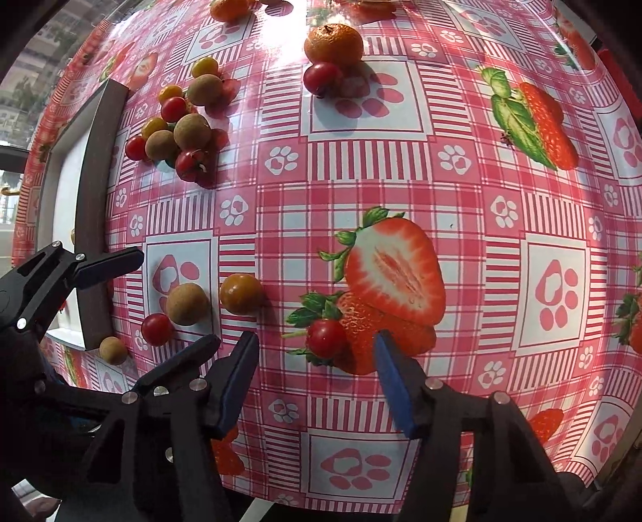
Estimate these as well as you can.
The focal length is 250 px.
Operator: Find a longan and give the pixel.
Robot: [185, 304]
